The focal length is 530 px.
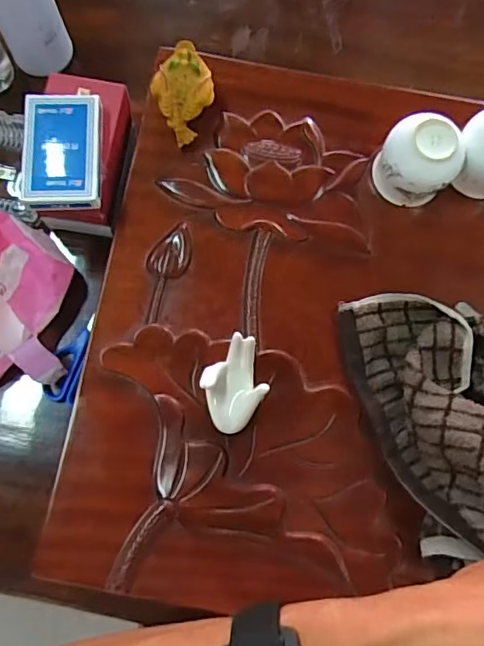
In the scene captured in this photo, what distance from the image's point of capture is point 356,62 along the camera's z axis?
62.2cm

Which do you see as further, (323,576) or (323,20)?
(323,20)

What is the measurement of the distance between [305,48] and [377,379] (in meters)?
0.400

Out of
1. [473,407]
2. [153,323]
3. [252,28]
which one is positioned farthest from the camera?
[252,28]

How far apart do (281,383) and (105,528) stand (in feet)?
0.616

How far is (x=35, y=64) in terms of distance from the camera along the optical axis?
0.584m

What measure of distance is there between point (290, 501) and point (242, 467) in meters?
0.048

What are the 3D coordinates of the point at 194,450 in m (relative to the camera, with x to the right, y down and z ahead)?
(-0.040, 0.108, 0.453)

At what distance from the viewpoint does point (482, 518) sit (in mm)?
407

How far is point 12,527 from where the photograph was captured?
19.71 inches

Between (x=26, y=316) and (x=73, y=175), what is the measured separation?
0.138 metres

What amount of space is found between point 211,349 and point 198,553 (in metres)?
0.168

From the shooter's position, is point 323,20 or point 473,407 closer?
point 473,407

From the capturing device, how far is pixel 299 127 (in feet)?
1.691

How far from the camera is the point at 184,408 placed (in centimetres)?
46.2

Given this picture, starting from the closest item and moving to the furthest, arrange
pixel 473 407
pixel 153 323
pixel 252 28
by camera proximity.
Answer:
pixel 473 407 → pixel 153 323 → pixel 252 28

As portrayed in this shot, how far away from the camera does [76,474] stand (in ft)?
1.455

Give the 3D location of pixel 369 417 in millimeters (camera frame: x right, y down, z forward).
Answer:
(108, 80, 459)

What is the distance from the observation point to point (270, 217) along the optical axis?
0.498 m

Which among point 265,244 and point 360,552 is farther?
point 265,244

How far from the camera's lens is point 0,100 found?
0.607 m

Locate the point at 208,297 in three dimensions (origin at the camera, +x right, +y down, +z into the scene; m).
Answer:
(-0.030, -0.024, 0.486)

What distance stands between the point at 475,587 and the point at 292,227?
33.9 centimetres
